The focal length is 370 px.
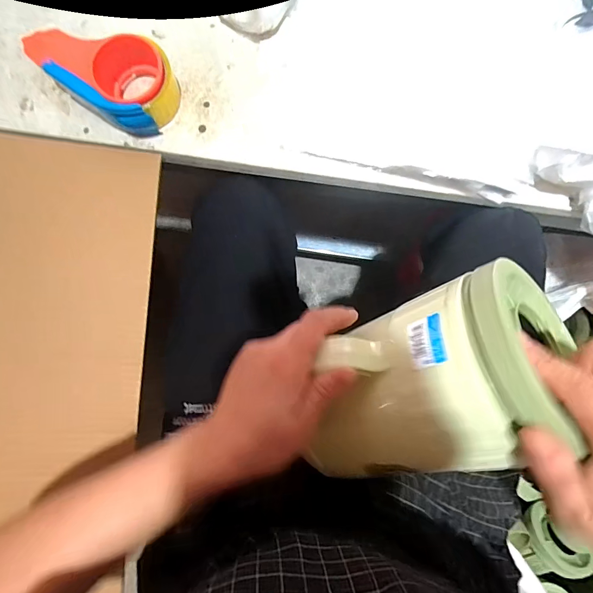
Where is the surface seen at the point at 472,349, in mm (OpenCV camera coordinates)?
(105, 32, 219)

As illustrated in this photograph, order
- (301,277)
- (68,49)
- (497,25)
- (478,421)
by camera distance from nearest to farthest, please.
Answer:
(478,421) → (68,49) → (497,25) → (301,277)

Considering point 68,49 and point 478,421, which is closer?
point 478,421

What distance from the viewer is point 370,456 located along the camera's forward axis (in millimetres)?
298

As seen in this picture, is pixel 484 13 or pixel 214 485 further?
pixel 484 13

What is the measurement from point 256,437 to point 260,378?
0.133ft

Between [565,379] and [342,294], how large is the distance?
87.8 cm

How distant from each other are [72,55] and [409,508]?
586mm

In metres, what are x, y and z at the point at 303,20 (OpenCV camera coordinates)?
(0.009, -0.354, 0.473)

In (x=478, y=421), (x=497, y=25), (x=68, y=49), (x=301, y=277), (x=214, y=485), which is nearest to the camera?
(x=478, y=421)

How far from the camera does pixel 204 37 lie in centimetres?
47.2

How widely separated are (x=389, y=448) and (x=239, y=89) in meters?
0.44

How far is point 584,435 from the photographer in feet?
0.66

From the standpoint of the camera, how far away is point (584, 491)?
0.653 ft

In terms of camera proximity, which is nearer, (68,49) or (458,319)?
(458,319)

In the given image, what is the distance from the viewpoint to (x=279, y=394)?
261 mm

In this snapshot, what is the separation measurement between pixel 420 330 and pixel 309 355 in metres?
0.08

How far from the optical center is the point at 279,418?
0.848 ft

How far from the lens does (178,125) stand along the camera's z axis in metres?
0.46

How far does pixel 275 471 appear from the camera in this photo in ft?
0.84

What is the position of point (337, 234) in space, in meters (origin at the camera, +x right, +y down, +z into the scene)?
(0.136, -0.206, 1.221)

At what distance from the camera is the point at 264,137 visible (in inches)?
17.92

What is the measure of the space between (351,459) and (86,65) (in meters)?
0.48
